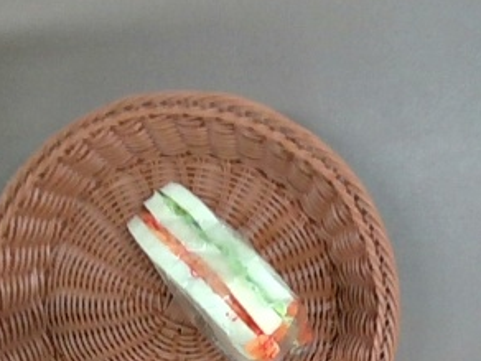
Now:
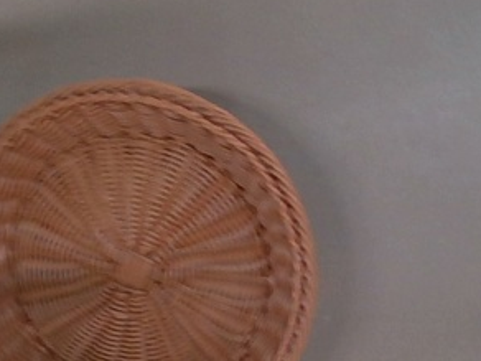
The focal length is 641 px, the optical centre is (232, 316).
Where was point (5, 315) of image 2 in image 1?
[34, 348]
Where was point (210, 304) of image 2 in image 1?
hidden
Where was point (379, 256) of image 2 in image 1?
[455, 304]
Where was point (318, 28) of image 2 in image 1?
[406, 56]
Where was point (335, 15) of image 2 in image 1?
[425, 44]
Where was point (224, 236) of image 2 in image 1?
[291, 273]
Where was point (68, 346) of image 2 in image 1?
out of view
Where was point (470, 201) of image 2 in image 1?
out of view
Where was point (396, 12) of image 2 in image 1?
out of view
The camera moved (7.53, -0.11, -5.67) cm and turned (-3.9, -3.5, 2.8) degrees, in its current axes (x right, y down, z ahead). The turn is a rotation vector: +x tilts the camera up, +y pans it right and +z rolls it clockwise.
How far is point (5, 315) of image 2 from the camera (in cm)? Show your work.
Same point in image 1: (34, 348)
Lens distortion: small
With the camera's turn undone = (34, 348) rotated by (3.9, 3.5, -2.8) degrees = (77, 313)
Parallax in x = 77 - 5 = 72 px
Pixels from centre = 77 - 232 = -155 px
Depth = (focal length * move right - pixels from centre * move ahead) / parallax = (641 * 7.53 - (-155) * (-5.67)) / 72 = (4826.73 - 878.85) / 72 = 3947.88 / 72 = 54.8 cm
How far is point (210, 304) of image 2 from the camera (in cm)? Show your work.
Same point in image 1: hidden, so can't triangulate
Estimated depth ≈ 53.4 cm
